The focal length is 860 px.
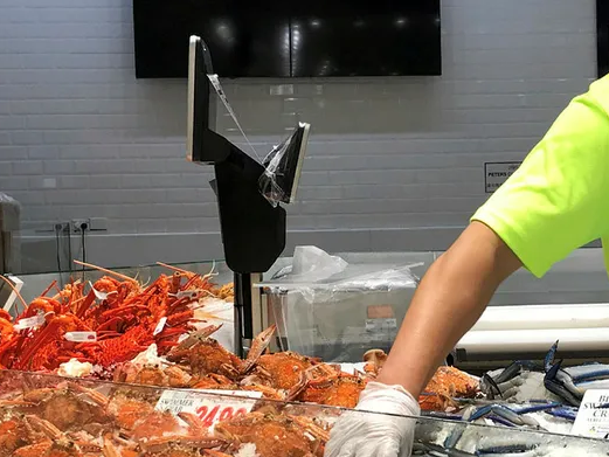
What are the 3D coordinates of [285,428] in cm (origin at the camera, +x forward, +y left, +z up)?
(103, 2, -24)

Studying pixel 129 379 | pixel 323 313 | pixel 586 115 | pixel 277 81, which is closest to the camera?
pixel 586 115

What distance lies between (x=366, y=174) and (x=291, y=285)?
3.19 metres

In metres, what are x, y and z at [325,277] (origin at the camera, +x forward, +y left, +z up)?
(2.33, -0.06, -0.13)

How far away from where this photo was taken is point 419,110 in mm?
5274

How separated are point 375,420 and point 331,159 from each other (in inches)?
174

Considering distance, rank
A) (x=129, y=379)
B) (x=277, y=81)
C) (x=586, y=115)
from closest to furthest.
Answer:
1. (x=586, y=115)
2. (x=129, y=379)
3. (x=277, y=81)

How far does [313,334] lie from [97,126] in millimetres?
3611

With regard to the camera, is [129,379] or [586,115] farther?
[129,379]

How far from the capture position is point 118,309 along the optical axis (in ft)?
7.42

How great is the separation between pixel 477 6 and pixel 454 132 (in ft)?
2.57

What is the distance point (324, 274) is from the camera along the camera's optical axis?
238 centimetres

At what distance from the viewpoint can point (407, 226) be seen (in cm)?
530

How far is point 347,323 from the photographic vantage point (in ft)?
7.12

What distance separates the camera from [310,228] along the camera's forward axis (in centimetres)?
534

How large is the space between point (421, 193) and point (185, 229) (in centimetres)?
148

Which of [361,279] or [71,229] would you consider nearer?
[361,279]

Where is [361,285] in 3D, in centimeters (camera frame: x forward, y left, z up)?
(218, -15, -15)

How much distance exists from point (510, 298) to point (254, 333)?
82 centimetres

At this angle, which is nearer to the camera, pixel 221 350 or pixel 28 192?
pixel 221 350

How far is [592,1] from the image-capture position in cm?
517

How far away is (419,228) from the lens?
529cm

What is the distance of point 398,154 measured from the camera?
5.29 m
